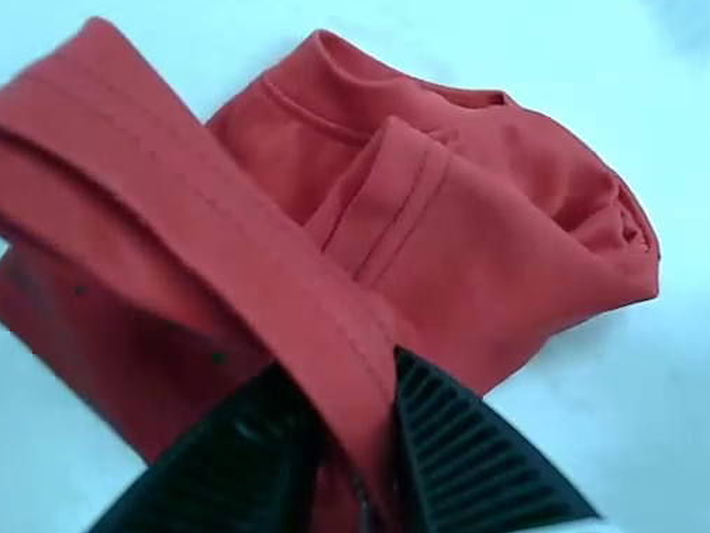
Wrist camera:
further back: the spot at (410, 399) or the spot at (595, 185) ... the spot at (595, 185)
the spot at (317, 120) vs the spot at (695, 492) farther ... the spot at (695, 492)
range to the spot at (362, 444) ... 0.112 metres
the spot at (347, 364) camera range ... 0.114 metres
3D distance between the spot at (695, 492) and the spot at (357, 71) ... 0.178 metres
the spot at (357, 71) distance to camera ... 0.182 metres
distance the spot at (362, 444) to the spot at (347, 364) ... 0.014 metres
